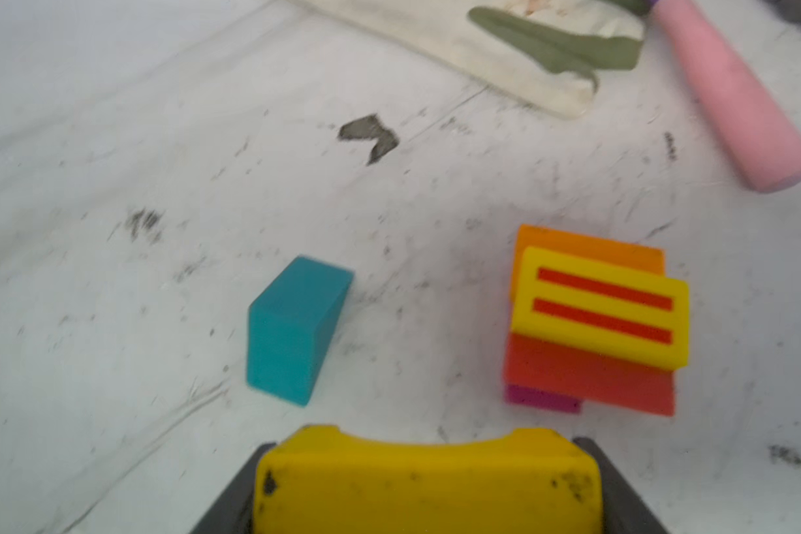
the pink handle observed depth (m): 0.194
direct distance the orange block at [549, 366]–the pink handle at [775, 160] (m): 0.136
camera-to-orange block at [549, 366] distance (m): 0.161
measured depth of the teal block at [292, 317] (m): 0.175
